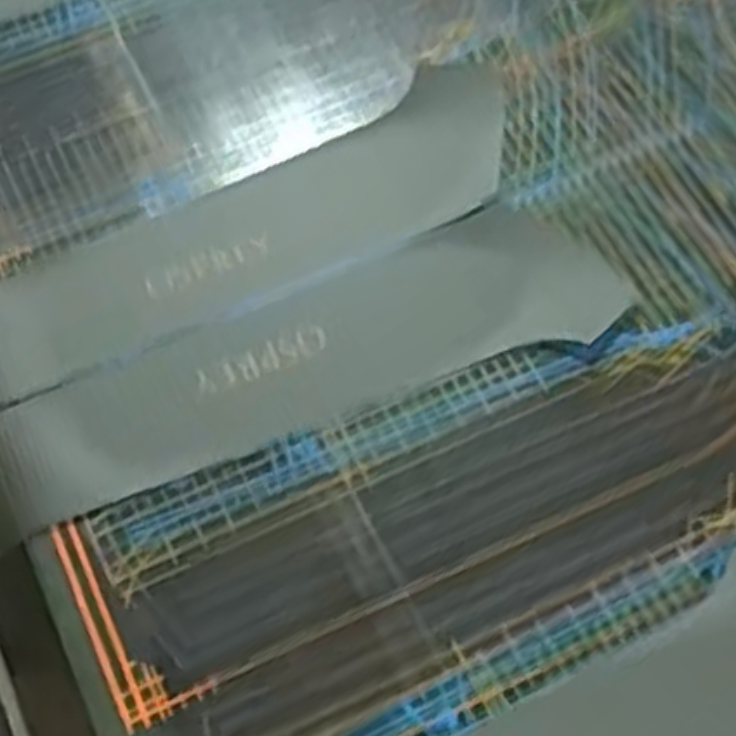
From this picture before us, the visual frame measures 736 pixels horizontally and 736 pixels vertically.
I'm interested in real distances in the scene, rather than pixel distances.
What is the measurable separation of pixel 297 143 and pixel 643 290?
26.0 centimetres

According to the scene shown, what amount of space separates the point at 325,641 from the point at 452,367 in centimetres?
19.4

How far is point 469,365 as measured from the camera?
74.5 centimetres

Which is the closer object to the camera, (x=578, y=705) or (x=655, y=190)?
(x=578, y=705)

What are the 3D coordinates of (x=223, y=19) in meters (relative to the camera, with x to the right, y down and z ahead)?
(-0.111, -0.266, 0.870)

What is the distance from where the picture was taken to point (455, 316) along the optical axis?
29.76 inches

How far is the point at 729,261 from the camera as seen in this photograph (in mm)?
787

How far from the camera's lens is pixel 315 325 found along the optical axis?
29.12 inches

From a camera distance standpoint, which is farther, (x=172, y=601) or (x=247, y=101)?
(x=247, y=101)

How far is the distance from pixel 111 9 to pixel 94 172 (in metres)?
0.156

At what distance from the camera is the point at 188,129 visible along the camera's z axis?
0.825m

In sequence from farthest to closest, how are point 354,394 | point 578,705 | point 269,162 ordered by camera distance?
point 269,162
point 354,394
point 578,705

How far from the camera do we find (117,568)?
0.677m

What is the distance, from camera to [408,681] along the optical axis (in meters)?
0.655

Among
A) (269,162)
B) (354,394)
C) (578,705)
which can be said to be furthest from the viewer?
(269,162)

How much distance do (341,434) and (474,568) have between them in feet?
0.377

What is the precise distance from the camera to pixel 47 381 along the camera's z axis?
2.366 feet

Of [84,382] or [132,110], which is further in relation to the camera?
[132,110]

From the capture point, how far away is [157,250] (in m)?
0.768

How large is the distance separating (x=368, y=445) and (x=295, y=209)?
18.1 cm

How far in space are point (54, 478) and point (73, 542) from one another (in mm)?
43

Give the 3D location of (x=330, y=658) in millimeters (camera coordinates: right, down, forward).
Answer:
(-22, 168, 659)

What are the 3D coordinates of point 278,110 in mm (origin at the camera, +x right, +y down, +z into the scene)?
(-65, -187, 829)
